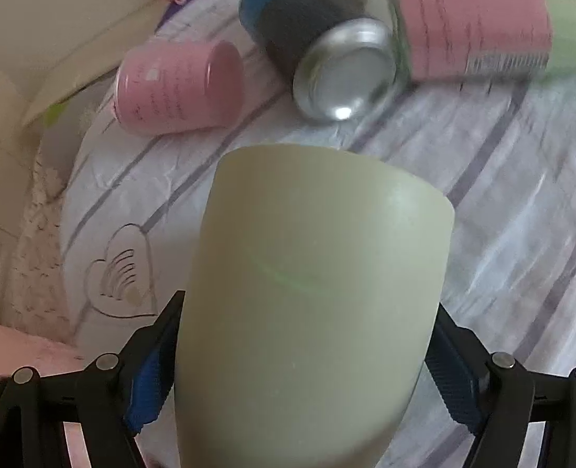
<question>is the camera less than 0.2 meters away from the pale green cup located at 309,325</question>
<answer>Yep</answer>
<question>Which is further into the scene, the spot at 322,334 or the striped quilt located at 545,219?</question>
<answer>striped quilt located at 545,219</answer>
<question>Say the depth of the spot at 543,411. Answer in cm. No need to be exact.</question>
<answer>6</answer>
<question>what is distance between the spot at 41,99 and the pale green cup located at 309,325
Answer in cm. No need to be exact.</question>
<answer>169</answer>
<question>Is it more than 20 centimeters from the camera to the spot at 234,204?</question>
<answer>Nope</answer>
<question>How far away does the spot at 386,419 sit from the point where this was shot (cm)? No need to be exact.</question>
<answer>8</answer>
